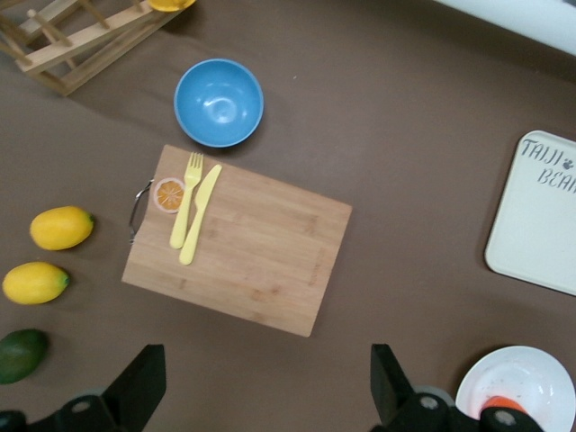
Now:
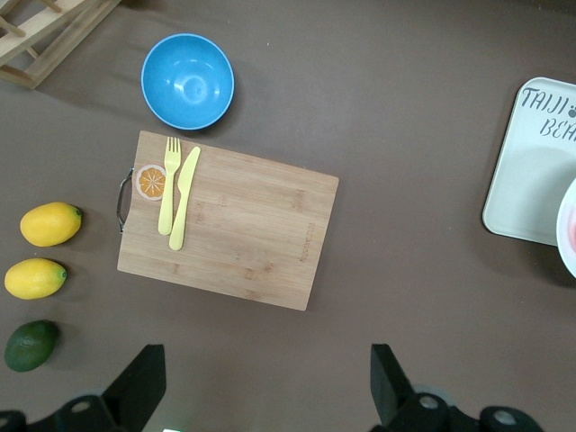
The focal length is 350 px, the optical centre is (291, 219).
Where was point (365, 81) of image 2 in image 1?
[382, 119]
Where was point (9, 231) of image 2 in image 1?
[16, 232]
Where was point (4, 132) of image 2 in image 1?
[29, 134]
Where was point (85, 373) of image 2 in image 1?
[70, 392]
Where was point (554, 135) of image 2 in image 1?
[551, 184]
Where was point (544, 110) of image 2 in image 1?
[542, 160]
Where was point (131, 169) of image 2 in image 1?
[150, 181]
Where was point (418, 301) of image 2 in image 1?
[421, 335]
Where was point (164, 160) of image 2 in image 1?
[184, 175]
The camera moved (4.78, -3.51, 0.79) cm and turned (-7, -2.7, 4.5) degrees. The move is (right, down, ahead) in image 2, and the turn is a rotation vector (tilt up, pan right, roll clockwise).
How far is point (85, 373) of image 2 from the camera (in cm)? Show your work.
Same point in image 1: (70, 392)
Lens distortion: small
Corrected for the turn = (70, 392) rotated by (7, 2.7, -4.5) degrees = (114, 352)
Shift in x = 114 − 85 = 29 px
Pixels from centre = 114 − 291 = -177 px
Depth = (focal length × move right − pixels from centre × move ahead) / shift = (350 × 4.78 − (-177) × 0.79) / 29 = (1673 − (-139.83)) / 29 = 1812.83 / 29 = 62.5 cm
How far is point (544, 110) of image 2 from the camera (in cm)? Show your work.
Same point in image 1: (542, 160)
Lens distortion: small
Corrected for the turn = (542, 160) rotated by (7, 2.7, -4.5) degrees = (569, 90)
Shift in x = 569 − 544 = 25 px
Pixels from centre = 569 − 291 = 278 px
Depth = (focal length × move right − pixels from centre × move ahead) / shift = (350 × 4.78 − 278 × 0.79) / 25 = (1673 − 219.62) / 25 = 1453.38 / 25 = 58.1 cm
